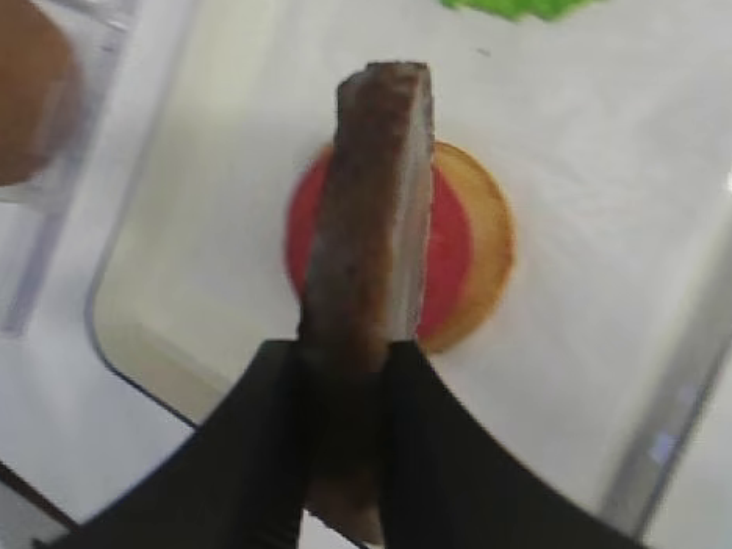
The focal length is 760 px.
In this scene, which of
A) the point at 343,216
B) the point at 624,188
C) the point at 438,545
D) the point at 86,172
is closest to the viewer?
the point at 438,545

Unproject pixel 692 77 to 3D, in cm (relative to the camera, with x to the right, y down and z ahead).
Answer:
(12.3, -7.4, 28.9)

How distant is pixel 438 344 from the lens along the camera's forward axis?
313 mm

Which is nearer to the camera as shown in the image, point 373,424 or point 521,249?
point 373,424

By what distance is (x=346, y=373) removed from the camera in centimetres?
10.9

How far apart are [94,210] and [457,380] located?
209mm

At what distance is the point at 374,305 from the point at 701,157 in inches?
8.86

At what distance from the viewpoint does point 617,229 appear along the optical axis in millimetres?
301

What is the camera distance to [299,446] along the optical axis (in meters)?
0.108

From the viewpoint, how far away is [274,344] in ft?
0.379

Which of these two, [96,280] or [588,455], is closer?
[588,455]

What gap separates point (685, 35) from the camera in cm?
28.9

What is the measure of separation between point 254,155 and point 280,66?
4.3cm

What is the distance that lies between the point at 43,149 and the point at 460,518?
1.196 feet

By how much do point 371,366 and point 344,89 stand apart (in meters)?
0.045

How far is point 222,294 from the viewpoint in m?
0.366

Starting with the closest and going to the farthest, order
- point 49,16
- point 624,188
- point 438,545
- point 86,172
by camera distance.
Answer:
point 438,545, point 624,188, point 49,16, point 86,172

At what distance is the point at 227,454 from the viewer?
0.084 metres

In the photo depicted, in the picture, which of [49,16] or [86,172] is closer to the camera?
[49,16]

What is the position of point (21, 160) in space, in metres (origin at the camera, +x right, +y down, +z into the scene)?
(-0.171, -0.057, 0.373)

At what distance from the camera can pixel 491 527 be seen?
0.069m

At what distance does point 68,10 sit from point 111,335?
0.174 meters

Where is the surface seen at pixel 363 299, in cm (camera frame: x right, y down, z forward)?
(0.0, 0.3, 10.7)
